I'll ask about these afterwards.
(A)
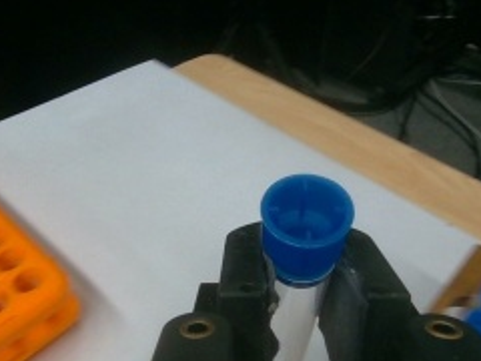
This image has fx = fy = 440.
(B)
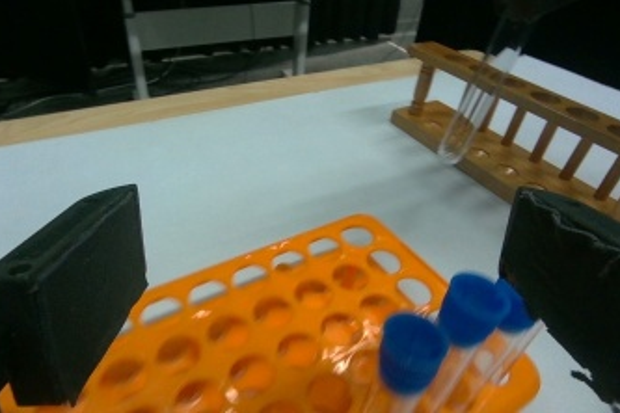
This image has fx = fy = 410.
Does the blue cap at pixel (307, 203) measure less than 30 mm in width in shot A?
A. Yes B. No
A
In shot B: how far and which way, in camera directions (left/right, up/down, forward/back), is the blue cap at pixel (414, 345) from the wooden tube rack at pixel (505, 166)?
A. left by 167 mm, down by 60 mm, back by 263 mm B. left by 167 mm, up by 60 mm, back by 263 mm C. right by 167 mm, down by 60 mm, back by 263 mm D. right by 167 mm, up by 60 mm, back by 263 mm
A
